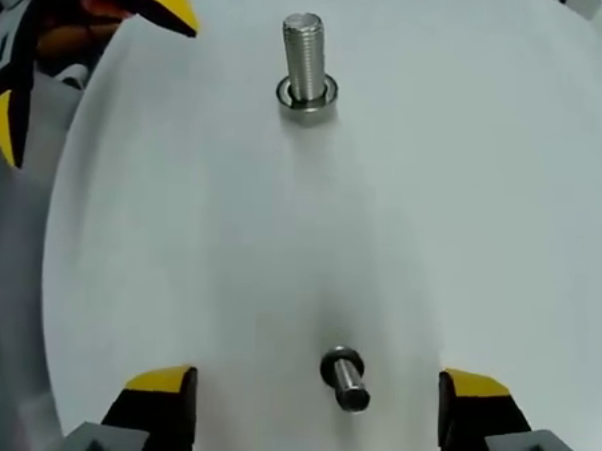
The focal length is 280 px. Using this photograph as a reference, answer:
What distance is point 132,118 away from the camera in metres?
0.19

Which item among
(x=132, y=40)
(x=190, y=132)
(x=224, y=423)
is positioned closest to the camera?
(x=224, y=423)

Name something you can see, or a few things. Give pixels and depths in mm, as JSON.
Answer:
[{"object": "small bolt", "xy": [343, 379], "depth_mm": 76}]

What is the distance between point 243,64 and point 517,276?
0.776 ft

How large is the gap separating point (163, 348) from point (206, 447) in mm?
61

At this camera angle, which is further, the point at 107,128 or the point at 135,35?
the point at 135,35

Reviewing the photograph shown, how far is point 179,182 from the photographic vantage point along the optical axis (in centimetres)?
16.2

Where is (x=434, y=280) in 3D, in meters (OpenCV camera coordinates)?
(0.068, 0.027, 0.131)

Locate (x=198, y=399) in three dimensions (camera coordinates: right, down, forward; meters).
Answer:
(-0.055, 0.090, 0.121)

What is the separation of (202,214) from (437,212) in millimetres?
130

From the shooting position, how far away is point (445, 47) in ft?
0.62

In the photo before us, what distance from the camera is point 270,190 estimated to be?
15.4cm

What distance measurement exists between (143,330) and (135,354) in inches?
0.64

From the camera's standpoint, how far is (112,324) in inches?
5.41

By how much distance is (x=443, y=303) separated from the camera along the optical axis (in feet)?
0.42

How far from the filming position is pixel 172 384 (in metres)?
0.08

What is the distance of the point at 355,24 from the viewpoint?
201 millimetres

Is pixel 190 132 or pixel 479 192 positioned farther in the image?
pixel 190 132
